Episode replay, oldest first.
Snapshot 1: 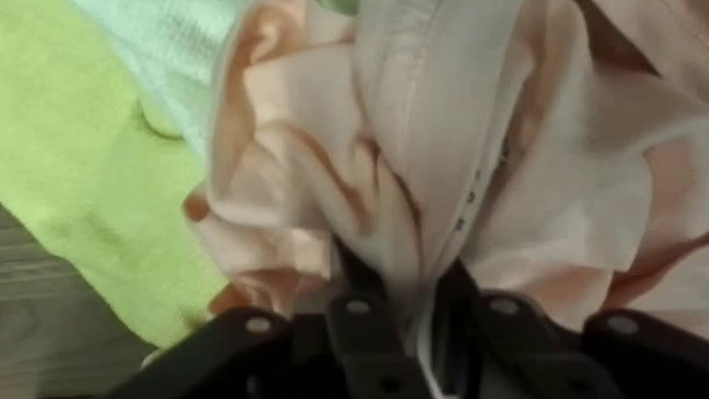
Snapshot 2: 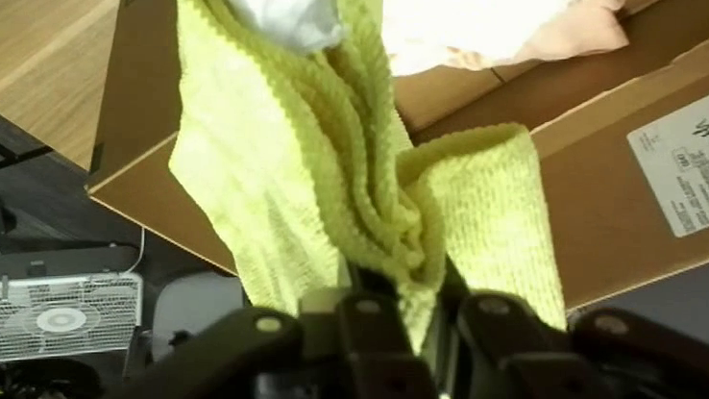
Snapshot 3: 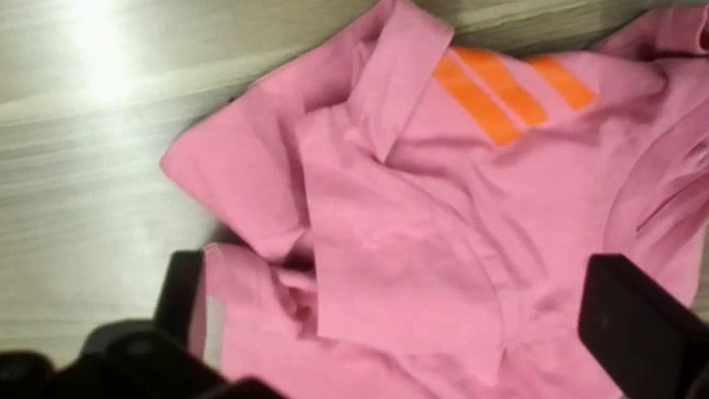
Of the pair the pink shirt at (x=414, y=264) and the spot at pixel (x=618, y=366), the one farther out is the pink shirt at (x=414, y=264).
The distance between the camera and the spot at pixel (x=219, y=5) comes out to 326 millimeters.
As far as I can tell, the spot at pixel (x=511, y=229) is 340 millimeters from the camera.
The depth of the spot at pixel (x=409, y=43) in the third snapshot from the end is 152 millimeters.
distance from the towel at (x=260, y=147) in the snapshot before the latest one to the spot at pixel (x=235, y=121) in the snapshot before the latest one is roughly 10 millimeters
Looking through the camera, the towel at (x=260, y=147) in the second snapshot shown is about 168 millimeters away.
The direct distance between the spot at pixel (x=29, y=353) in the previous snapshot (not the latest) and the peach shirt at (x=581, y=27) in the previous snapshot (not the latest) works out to 2240 millimeters.
